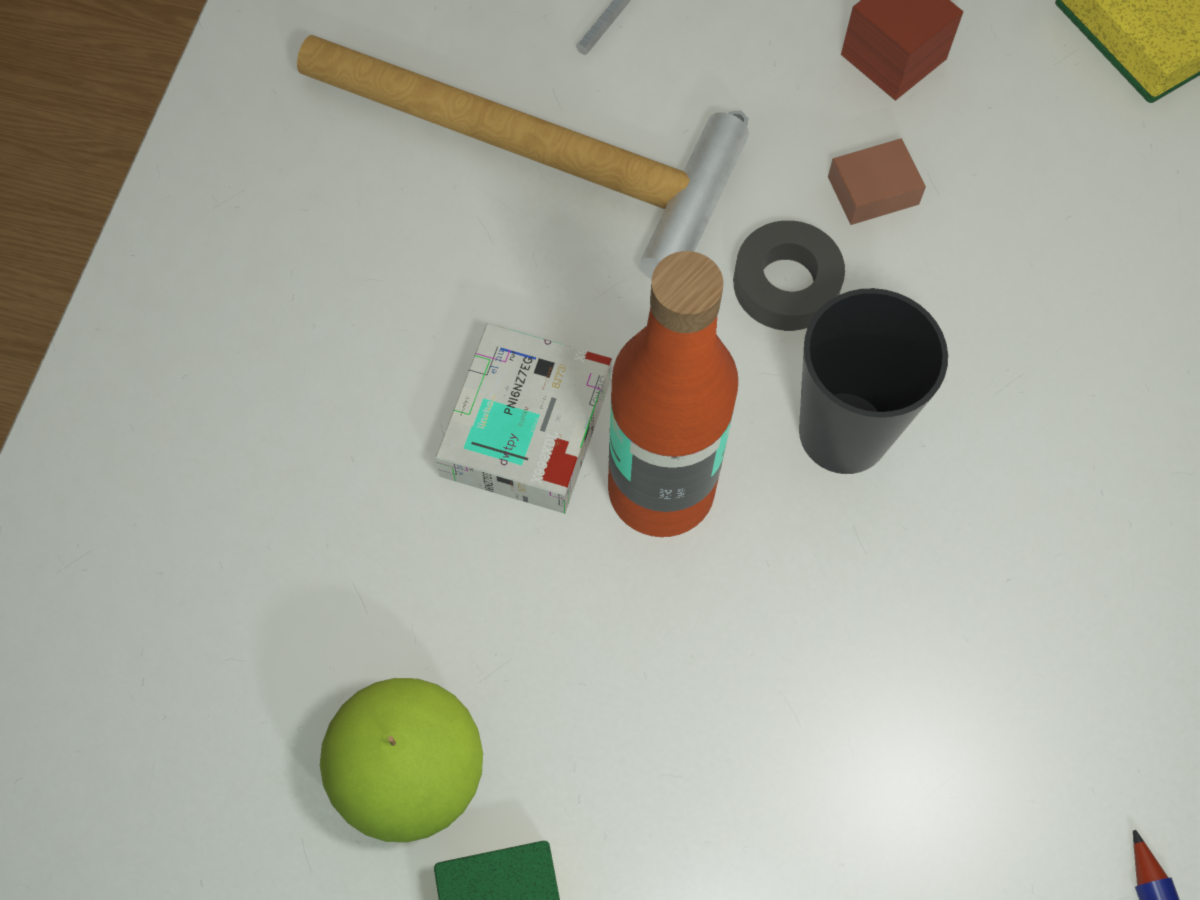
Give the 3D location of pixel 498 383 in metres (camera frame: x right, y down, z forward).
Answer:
(-0.056, -0.037, 0.827)

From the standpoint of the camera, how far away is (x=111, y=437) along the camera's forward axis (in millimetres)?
844

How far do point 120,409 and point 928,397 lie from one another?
0.448 metres

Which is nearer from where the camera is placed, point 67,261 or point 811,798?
point 811,798

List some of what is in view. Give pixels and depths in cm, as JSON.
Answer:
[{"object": "box", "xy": [524, 418], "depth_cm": 81.9}]

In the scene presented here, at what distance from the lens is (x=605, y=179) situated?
2.932ft

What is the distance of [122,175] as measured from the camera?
195.5cm

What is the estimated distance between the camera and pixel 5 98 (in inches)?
78.77

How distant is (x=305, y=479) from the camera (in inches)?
32.88

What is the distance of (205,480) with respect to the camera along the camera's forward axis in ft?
2.738

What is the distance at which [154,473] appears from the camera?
836 millimetres

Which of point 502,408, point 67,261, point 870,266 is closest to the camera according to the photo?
point 502,408

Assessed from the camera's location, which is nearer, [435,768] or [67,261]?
[435,768]

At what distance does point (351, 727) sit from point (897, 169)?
45.8 cm

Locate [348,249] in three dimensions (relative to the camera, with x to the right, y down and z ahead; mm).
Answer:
(-150, -119, 893)

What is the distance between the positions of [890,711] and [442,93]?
447 mm

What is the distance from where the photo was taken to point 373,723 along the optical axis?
710 mm

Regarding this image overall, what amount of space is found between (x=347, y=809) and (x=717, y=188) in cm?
41.6
